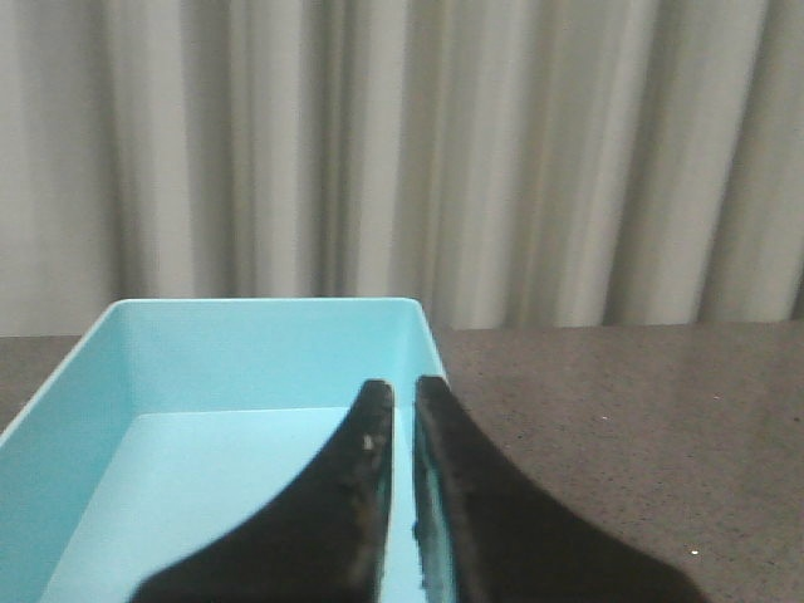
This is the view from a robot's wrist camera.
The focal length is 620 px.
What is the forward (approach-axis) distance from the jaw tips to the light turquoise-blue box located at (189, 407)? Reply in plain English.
The forward offset of the light turquoise-blue box located at (189, 407) from the gripper's fingertips along the tool axis is 34.6 cm.

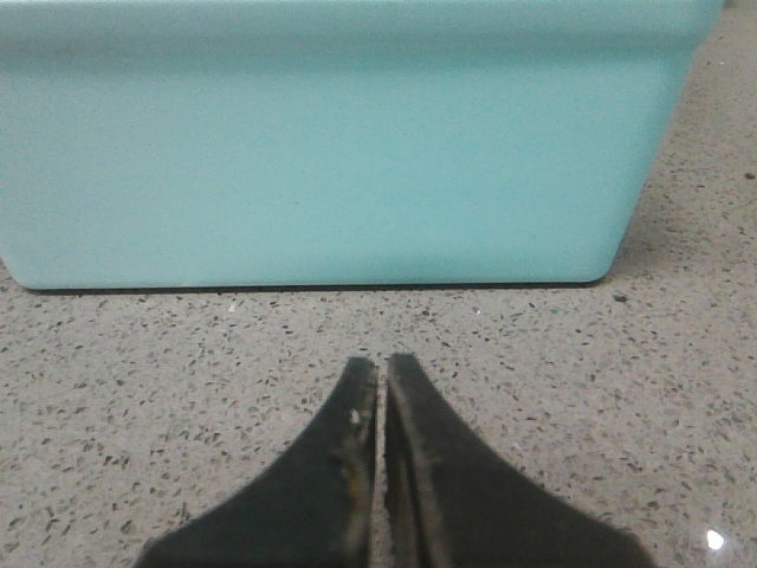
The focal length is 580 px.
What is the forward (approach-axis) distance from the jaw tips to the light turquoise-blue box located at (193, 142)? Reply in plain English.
The forward offset of the light turquoise-blue box located at (193, 142) from the gripper's fingertips along the tool axis is 8.1 cm.

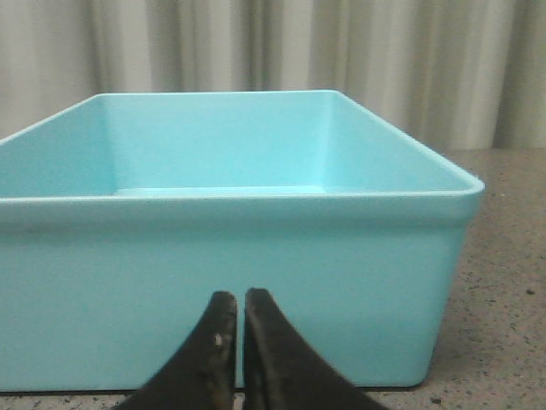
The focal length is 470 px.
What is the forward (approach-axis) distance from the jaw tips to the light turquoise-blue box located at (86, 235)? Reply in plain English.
The forward offset of the light turquoise-blue box located at (86, 235) from the gripper's fingertips along the tool axis is 8.1 cm.

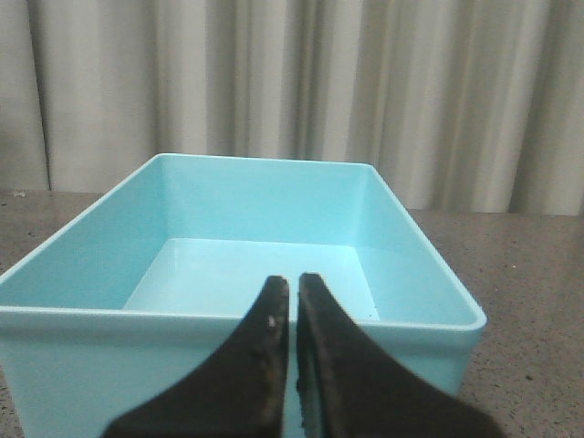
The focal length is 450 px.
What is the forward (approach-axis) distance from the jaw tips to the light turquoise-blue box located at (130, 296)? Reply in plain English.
The forward offset of the light turquoise-blue box located at (130, 296) from the gripper's fingertips along the tool axis is 24.9 cm.

